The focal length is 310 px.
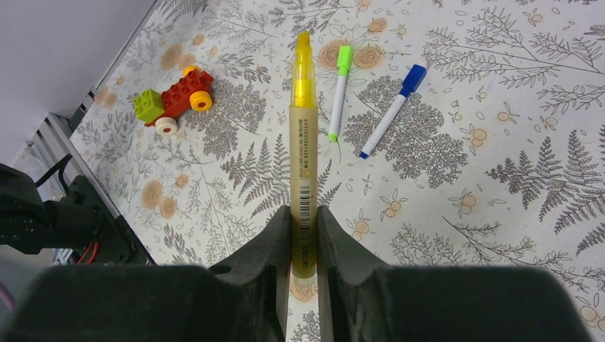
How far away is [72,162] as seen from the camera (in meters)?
0.52

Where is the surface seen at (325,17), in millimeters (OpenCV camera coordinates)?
(25, -191, 373)

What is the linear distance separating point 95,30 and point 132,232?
16.53 inches

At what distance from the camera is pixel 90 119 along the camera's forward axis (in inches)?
21.09

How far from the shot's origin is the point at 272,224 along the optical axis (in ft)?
0.39

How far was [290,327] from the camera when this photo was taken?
0.30m

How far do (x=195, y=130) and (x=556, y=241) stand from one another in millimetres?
401

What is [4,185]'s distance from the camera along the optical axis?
0.33 metres

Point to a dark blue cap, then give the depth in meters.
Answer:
[412,80], 0.296 meters

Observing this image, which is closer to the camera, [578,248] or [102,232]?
[578,248]

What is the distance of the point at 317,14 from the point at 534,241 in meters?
0.33

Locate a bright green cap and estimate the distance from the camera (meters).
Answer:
(345,58), 0.332 meters

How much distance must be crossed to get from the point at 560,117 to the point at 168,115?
1.415 feet

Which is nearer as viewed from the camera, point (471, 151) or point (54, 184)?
point (471, 151)

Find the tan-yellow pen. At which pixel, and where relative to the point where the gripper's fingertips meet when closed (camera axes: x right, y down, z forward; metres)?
(302, 149), offset (0.000, -0.028, -0.032)

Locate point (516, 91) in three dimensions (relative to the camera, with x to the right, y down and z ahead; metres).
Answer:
(0.183, -0.072, 0.265)

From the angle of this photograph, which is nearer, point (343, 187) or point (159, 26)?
point (343, 187)

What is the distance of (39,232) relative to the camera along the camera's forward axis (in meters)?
0.36

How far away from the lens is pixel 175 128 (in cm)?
42.6

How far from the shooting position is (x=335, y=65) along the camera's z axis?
1.147 feet
